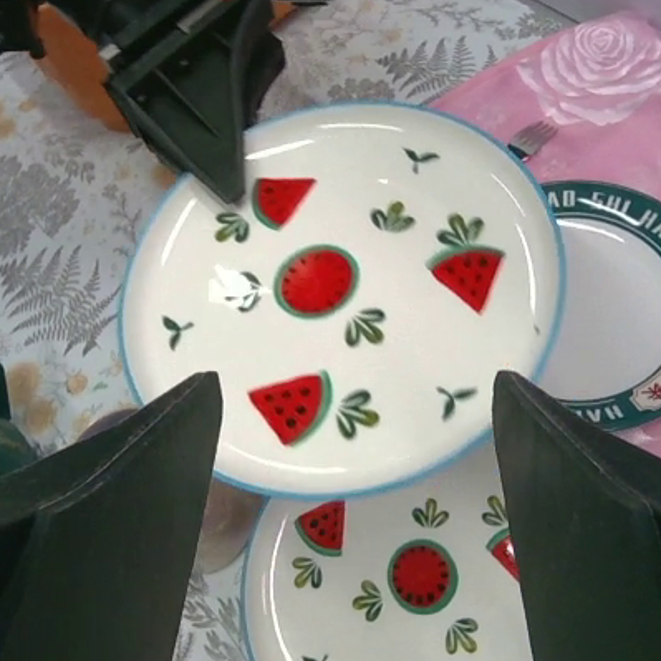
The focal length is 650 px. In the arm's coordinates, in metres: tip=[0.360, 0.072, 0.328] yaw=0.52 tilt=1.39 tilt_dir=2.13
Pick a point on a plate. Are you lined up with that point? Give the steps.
Plate: pixel (646, 313)
Going straight down, the gripper lands at: (449, 560)
Offset right in the picture: about 0.147 m
Offset up in the picture: about 0.161 m
Picture right, in the arm's axes = (cos(yaw), sin(yaw)) = (cos(0.52), sin(0.52)) = (0.868, 0.497)
Picture up, in the arm's axes = (-sin(yaw), cos(yaw)) = (-0.497, 0.868)
Move = offset right * picture right + offset up * picture up = 0.147 * (0.868, 0.497) + 0.161 * (-0.497, 0.868) = (0.048, 0.213) m
New position = tip + move = (0.360, 0.072) + (0.048, 0.213) = (0.408, 0.285) m
Length of the move = sqrt(0.048^2 + 0.213^2) = 0.218 m
Lined up (within 0.02 m)? 0.218 >= 0.02, so no
